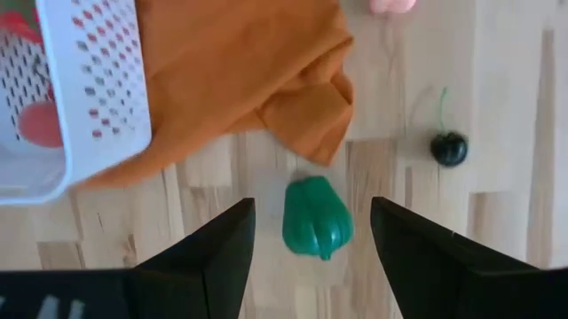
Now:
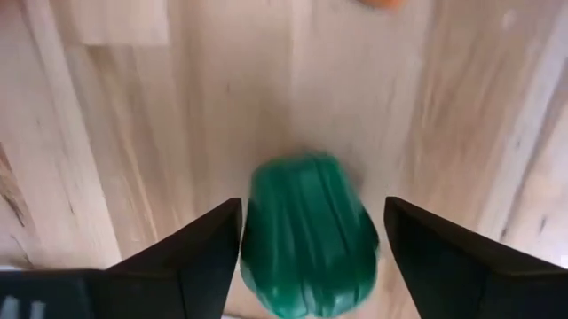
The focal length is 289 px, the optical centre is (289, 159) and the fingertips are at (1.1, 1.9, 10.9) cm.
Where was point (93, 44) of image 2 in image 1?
[194, 186]
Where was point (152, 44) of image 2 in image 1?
[223, 186]
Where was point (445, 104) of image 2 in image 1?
[360, 201]
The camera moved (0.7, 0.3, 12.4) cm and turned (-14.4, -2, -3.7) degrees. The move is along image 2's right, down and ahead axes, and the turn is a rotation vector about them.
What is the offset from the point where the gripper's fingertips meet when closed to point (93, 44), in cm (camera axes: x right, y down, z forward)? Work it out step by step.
In image 1: (194, 186)
Lens distortion: small
Corrected for the turn = (194, 186) rotated by (14.4, 2, 3.7) degrees = (205, 107)
Parallax in x = 205 - 93 = 112 px
Pixels from centre = 205 - 289 = -84 px
Depth = (focal length * move right - pixels from centre * move ahead) / parallax = (289 * 0.7 - (-84) * 12.4) / 112 = (202.3 - (-1041.6)) / 112 = 1243.9 / 112 = 11.1 cm
Right of the camera = (x - centre x) * depth / focal length = (93 - 289) * 11.1 / 289 = -7.5 cm
Down from the camera = (y - centre y) * depth / focal length = (44 - 159) * 11.1 / 289 = -4.4 cm
Offset = (right, down, depth) - fingertips = (-7.5, -4.4, 11.1) - (1.1, 1.9, 10.9) = (-8.6, -6.3, 0.2) cm
Would the fingertips close on that exact spot? no
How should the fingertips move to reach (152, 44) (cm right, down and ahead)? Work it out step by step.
In image 1: (223, 186)
Lens distortion: small
Corrected for the turn = (223, 186) rotated by (14.4, 2, 3.7) degrees = (234, 109)
Parallax in x = 234 - 152 = 82 px
Pixels from centre = 234 - 289 = -55 px
Depth = (focal length * move right - pixels from centre * move ahead) / parallax = (289 * 0.7 - (-55) * 12.4) / 82 = (202.3 - (-682)) / 82 = 884.3 / 82 = 10.8 cm
Right of the camera = (x - centre x) * depth / focal length = (152 - 289) * 10.8 / 289 = -5.1 cm
Down from the camera = (y - centre y) * depth / focal length = (44 - 159) * 10.8 / 289 = -4.3 cm
Offset = (right, down, depth) - fingertips = (-5.1, -4.3, 10.8) - (1.1, 1.9, 10.9) = (-6.2, -6.2, -0.1) cm
Would the fingertips close on that exact spot? no
